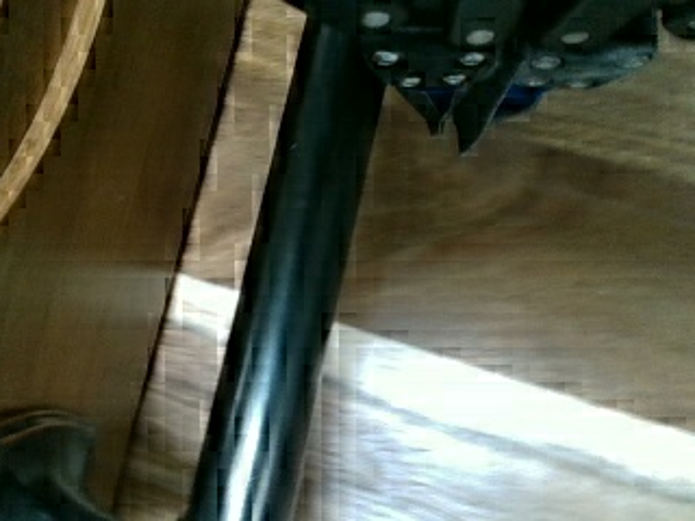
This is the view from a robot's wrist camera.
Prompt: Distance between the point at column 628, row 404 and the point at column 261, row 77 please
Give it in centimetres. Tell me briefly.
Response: Around 15 centimetres, point to point.

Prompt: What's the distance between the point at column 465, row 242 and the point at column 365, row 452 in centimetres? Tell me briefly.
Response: Approximately 7 centimetres.

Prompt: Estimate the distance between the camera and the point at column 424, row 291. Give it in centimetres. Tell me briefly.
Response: About 21 centimetres.

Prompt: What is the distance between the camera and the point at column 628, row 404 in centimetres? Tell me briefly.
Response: Estimated at 19 centimetres.

